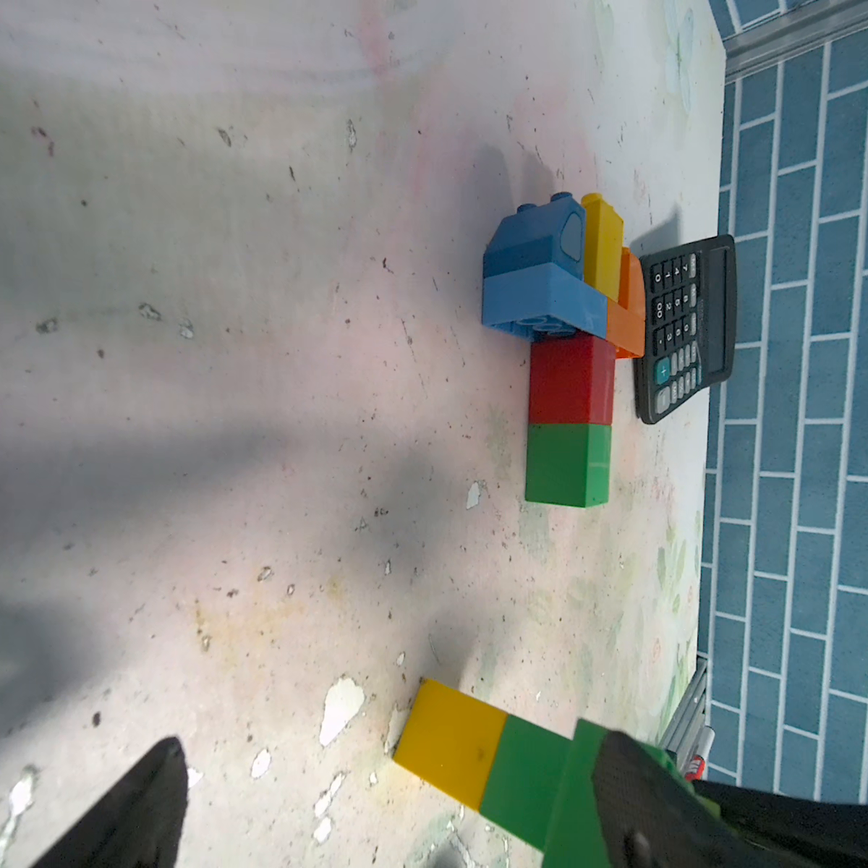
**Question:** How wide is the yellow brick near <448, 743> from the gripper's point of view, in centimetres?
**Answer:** 3.5 cm

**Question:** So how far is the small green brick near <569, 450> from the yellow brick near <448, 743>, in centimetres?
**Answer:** 13.5 cm

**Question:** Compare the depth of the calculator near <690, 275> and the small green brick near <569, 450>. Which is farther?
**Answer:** The calculator

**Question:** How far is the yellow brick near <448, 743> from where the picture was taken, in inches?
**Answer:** 7.0 in

